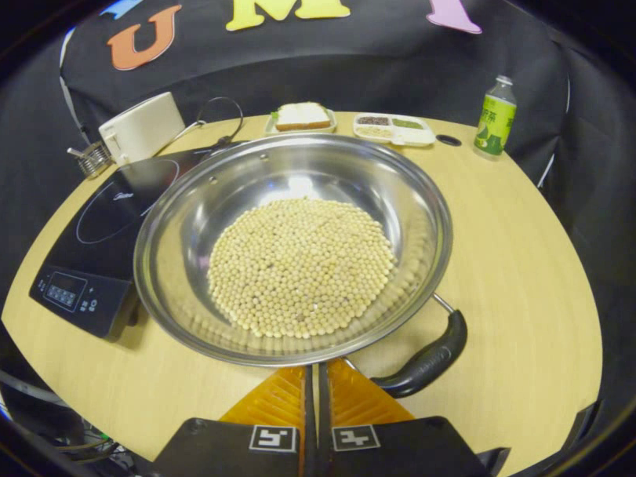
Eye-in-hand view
Input: So how far away from us is the spot at pixel (256, 71) in this picture, in mm? Tell me briefly.
Output: The depth of the spot at pixel (256, 71) is 575 mm.
Input: Need depth of the spot at pixel (429, 122) from the camera. Measure in mm. Use a full sentence.
Output: The estimated depth of the spot at pixel (429, 122) from the camera is 511 mm.
Input: What's the range from the camera to the spot at pixel (269, 398), in mm? Use a full sentence.
Output: The camera is separated from the spot at pixel (269, 398) by 90 mm.
Input: Say the depth of the spot at pixel (305, 324). Measure in mm. Use a full sentence.
Output: Measured from the camera, the spot at pixel (305, 324) is 172 mm away.
Input: Given the spot at pixel (401, 151) and the spot at pixel (161, 113), return the one farther from the camera. Use a full sentence.
Output: Of the spot at pixel (401, 151) and the spot at pixel (161, 113), the one farther from the camera is the spot at pixel (161, 113).
Input: Looking at this photo, what's the depth of the spot at pixel (434, 107), in mm? Use a full sentence.
Output: The spot at pixel (434, 107) appears at a camera distance of 607 mm.
